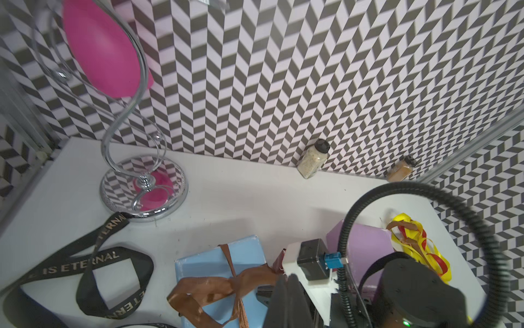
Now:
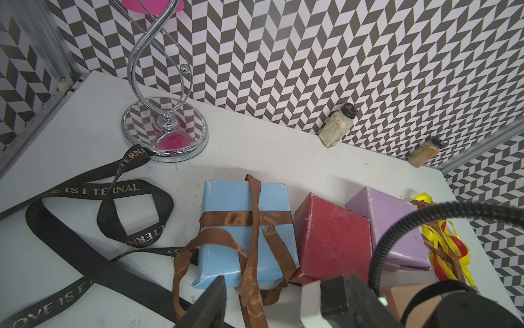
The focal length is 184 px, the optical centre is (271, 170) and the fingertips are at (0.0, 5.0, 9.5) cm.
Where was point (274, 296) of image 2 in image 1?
out of view
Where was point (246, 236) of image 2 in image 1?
[221, 303]
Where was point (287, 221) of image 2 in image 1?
[264, 278]
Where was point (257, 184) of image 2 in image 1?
[227, 250]
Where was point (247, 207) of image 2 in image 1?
[223, 269]
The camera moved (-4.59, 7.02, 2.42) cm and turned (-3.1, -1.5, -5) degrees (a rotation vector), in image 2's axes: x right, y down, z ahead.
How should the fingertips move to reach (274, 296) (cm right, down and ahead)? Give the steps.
In image 1: out of view, so can't triangulate
Depth by eye ≈ 29.0 cm
Right of the camera ≈ 0.3 cm
Down from the camera ≈ 18.5 cm
Offset = (right, down, depth) - fingertips = (0.3, 18.5, 29.0) - (0.0, 5.0, 9.5) = (0.3, 13.5, 19.5) cm
If I closed now, would that point be between the fingertips? no
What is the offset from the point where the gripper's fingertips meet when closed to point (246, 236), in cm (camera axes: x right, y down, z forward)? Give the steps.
In image 1: (221, 303)
Lens distortion: small, but non-square pixels can throw off triangulation
Depth by eye ≈ 26.3 cm
Right of the camera ≈ -3.7 cm
Down from the camera ≈ 8.8 cm
Offset = (right, down, depth) - fingertips = (-3.7, 8.8, 26.3) - (0.0, 5.0, 9.5) = (-3.7, 3.8, 16.8) cm
If I closed now, would that point be between the fingertips? no
